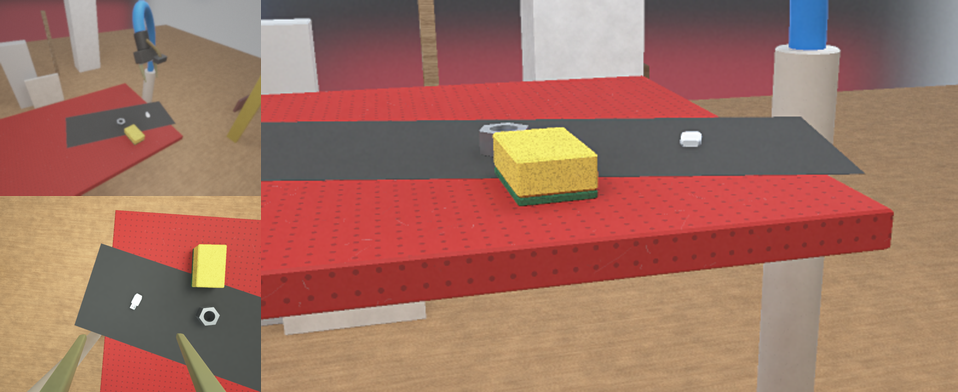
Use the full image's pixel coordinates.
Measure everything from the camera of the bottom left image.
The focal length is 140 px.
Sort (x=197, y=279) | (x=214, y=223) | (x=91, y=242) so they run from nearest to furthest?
(x=197, y=279), (x=214, y=223), (x=91, y=242)

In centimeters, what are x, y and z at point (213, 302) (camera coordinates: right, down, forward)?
(19.2, 2.0, 33.0)

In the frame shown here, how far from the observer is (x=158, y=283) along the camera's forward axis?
334mm

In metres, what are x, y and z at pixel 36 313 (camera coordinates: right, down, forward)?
(-0.858, 0.180, 1.291)

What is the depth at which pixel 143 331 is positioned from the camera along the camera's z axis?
34.0 cm

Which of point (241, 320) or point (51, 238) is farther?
point (51, 238)

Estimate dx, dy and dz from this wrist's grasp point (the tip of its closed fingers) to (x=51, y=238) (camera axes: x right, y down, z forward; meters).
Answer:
(-0.699, -0.522, 1.148)

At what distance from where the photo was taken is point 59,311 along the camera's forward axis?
4.199 ft

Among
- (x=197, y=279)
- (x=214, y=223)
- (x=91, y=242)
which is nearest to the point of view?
(x=197, y=279)

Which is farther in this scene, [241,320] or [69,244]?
[69,244]

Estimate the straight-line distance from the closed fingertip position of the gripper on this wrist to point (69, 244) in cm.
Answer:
134.8

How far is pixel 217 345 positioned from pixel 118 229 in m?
0.359

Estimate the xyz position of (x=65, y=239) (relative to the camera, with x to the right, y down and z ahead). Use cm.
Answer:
(-57.1, -47.8, 125.3)

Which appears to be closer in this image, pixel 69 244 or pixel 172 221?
pixel 172 221

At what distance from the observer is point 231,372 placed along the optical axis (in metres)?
0.334

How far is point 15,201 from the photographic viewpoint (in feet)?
4.137

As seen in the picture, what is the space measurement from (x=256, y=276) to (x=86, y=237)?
1225mm

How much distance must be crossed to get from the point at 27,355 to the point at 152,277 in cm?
152.4

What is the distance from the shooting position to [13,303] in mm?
1298

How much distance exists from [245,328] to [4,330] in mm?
1751

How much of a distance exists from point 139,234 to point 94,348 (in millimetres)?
1185

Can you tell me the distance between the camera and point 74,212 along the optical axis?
124.0 cm

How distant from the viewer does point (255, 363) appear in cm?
33.1

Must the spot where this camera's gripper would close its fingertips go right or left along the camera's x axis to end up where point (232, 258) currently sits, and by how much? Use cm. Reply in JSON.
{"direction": "right", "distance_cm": 23.2}

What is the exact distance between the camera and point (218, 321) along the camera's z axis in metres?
0.331

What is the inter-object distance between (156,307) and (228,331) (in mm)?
175

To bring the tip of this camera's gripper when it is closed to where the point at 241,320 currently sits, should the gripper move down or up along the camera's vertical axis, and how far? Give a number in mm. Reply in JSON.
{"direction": "down", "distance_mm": 27}
